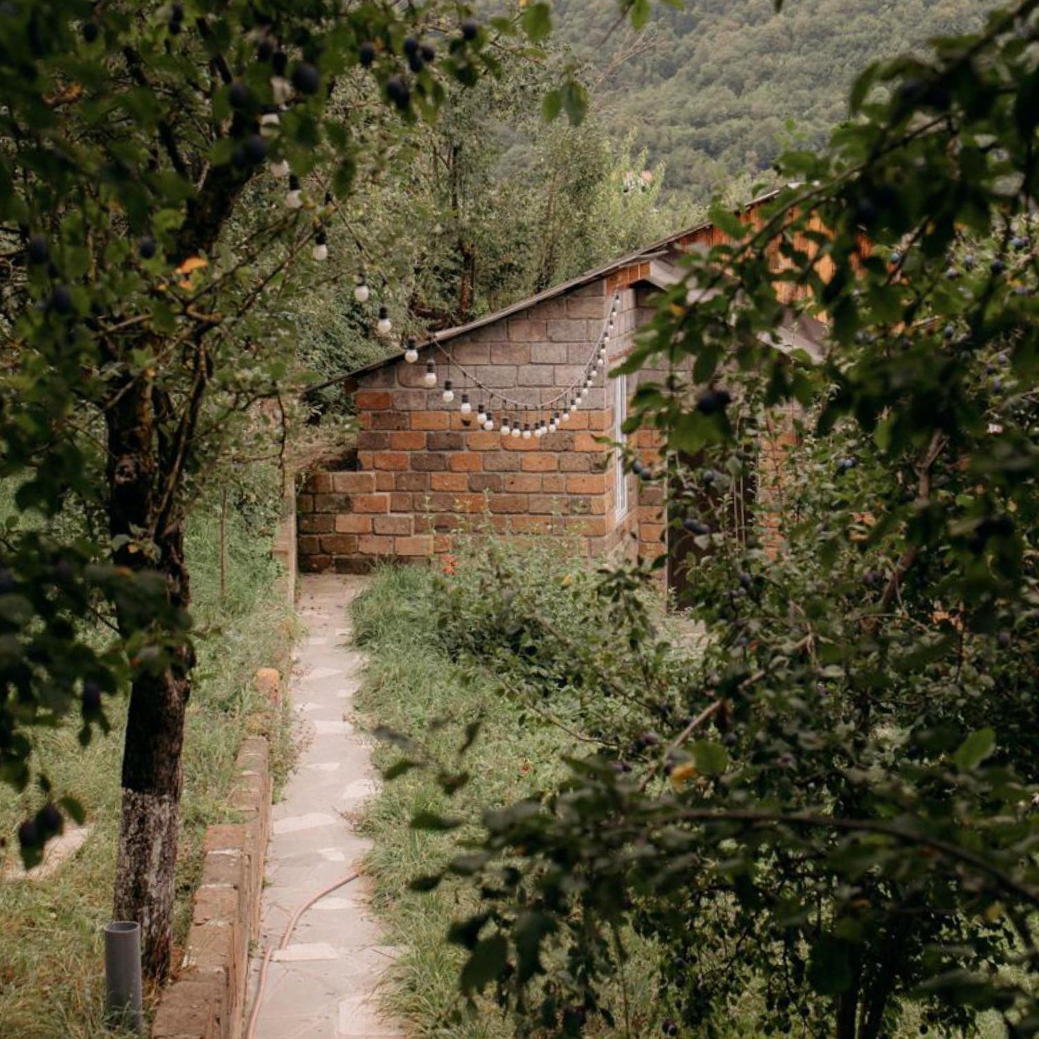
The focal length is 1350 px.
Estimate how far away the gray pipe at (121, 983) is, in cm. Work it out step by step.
Edge pixels: (122, 921), (124, 1028)
True span ≈ 29.7 cm
Apparent span = √((124 − 122)² + (1028 − 921)²) = 107 px
Depth = focal length × true span / apparent span = 1350 × 29.7 / 107 = 374.7 cm
